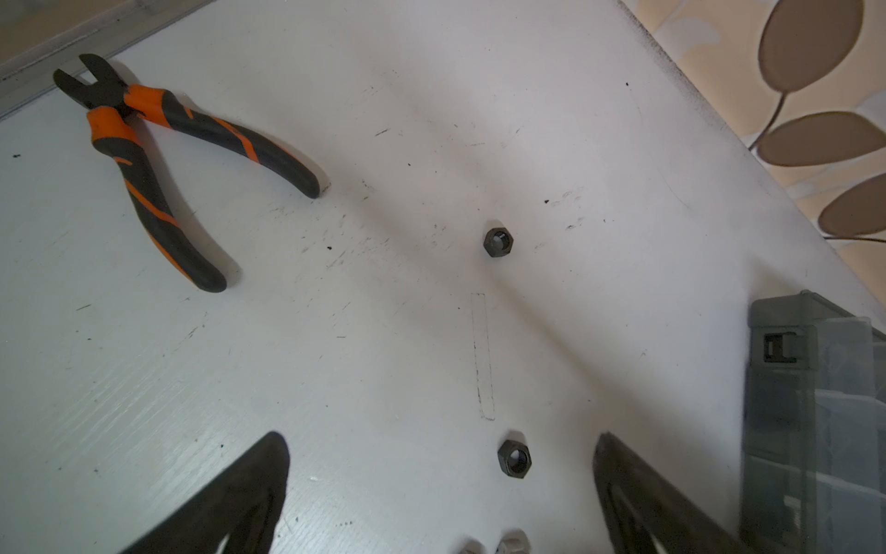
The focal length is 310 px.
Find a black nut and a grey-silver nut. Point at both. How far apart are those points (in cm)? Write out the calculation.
Black nut: at (515, 460), depth ≈ 22.9 cm
Grey-silver nut: at (499, 241), depth ≈ 25.3 cm
Gap across the image ≈ 15.4 cm
Depth gap = 25.3 - 22.9 = 2.4 cm
Total distance = sqrt(gap across the image^2 + depth gap^2) = sqrt(15.4^2 + 2.4^2) = 15.6 cm
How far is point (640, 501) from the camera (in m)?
0.073
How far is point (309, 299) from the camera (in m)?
0.210
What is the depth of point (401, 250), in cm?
23.4
